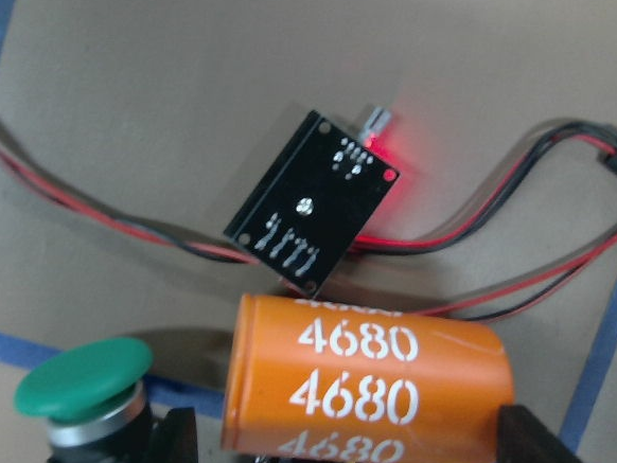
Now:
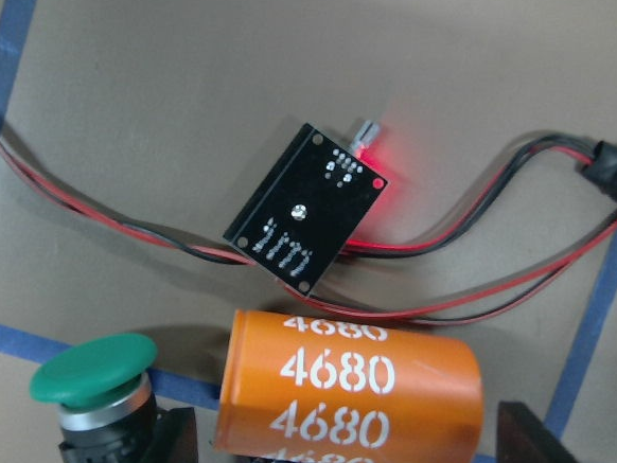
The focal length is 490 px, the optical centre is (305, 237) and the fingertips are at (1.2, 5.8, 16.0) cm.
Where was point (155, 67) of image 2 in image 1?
[149, 50]
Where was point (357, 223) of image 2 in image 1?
[367, 217]
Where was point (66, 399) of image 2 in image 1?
[54, 412]
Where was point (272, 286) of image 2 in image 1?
[276, 286]
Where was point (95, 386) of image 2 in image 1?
[86, 397]
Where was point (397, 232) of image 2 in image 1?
[408, 227]
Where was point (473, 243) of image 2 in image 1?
[489, 238]
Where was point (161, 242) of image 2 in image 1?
[157, 239]
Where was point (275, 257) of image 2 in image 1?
[279, 255]
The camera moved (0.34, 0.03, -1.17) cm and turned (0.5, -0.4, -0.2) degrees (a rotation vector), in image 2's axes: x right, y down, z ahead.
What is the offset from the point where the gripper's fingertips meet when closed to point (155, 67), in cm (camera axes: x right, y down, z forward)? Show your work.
Match in image 1: (149, 50)
Lens distortion: small
With the camera's turn undone = (149, 50) rotated by (-0.5, 0.4, 0.2) degrees = (154, 55)
Disparity in y = 55 - 67 = -12 px
Pixels from centre = 55 - 237 = -182 px
Depth = (focal length × move down - pixels from centre × move ahead) / disparity = (490 × 0.03 - (-182) × (-1.17)) / (-12) = (14.7 - 212.94) / (-12) = -198.24 / (-12) = 16.5 cm
Right of the camera = (x - centre x) × depth / focal length = (155 - 305) × 16.5 / 490 = -5.1 cm
Down from the camera = (y - centre y) × depth / focal length = (67 - 237) × 16.5 / 490 = -5.7 cm
From the fingertips = (right, down, depth) - fingertips = (-5.1, -5.7, 16.5) - (1.2, 5.8, 16.0) = (-6.3, -11.5, 0.5) cm
Is that point where the fingertips would close? no
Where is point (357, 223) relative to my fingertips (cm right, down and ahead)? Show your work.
Match in image 1: (367, 217)
Lens distortion: small
With the camera's turn undone = (367, 217) rotated by (-0.5, 0.4, 0.2) degrees = (371, 221)
Disparity in x = 371 - 357 = 14 px
Pixels from centre = 371 - 305 = 66 px
Depth = (focal length × move right - pixels from centre × move ahead) / disparity = (490 × 0.34 - 66 × (-1.17)) / 14 = (166.6 - (-77.22)) / 14 = 243.82 / 14 = 17.4 cm
Right of the camera = (x - centre x) × depth / focal length = (357 - 305) × 17.4 / 490 = 1.8 cm
Down from the camera = (y - centre y) × depth / focal length = (223 - 237) × 17.4 / 490 = -0.5 cm
From the fingertips = (right, down, depth) - fingertips = (1.8, -0.5, 17.4) - (1.2, 5.8, 16.0) = (0.6, -6.3, 1.4) cm
Is that point where the fingertips would close? no
